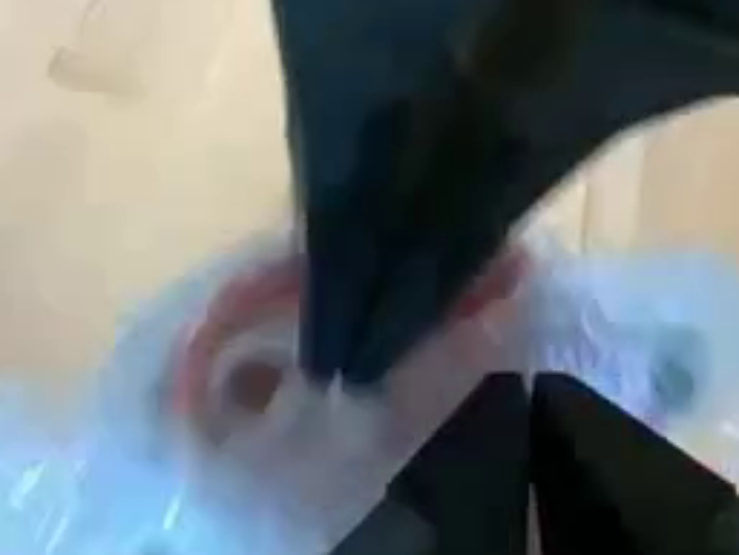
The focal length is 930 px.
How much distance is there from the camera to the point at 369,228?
13.3 cm

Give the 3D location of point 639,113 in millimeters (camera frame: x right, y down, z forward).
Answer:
(35, -21, 119)

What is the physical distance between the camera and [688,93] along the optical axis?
0.116 meters

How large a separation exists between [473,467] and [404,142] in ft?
0.187

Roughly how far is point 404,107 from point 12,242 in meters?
0.200

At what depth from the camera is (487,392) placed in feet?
0.322

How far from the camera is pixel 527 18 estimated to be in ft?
0.365

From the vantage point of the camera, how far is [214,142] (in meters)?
0.320

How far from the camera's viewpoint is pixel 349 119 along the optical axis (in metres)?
0.121

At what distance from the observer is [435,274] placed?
13.8 cm

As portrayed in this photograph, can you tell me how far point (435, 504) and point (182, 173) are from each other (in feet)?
0.830

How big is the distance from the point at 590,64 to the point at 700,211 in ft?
0.847

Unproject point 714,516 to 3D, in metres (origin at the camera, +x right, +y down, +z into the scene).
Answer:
(0.026, 0.018, 0.069)

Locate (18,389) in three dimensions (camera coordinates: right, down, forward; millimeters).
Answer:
(-95, 30, 264)

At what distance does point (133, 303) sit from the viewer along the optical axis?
28.3 centimetres

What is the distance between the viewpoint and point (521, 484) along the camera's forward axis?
0.254ft
